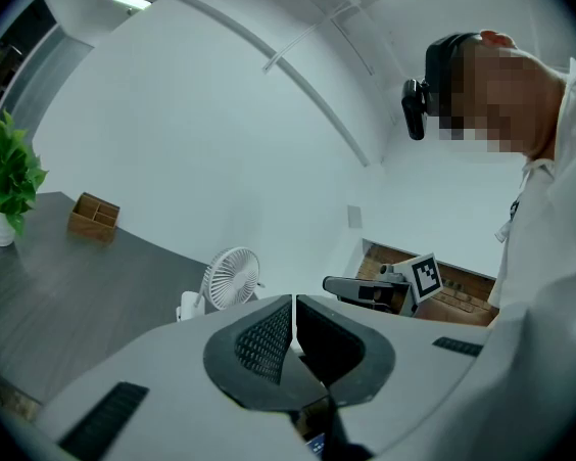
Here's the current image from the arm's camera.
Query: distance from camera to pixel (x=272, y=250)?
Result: About 107.8 cm
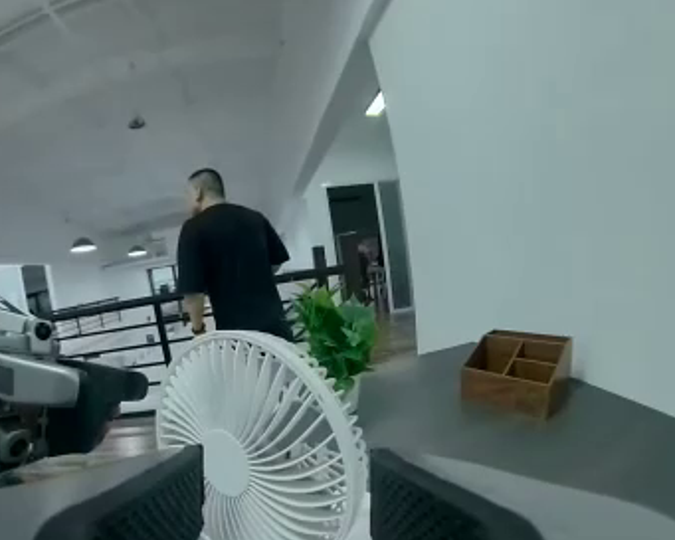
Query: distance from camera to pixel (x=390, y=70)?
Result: About 123.3 cm
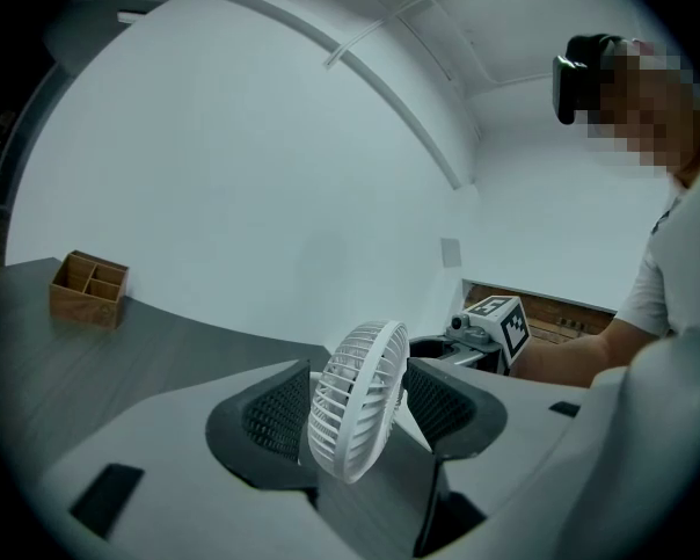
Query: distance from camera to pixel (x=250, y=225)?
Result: About 55.8 cm
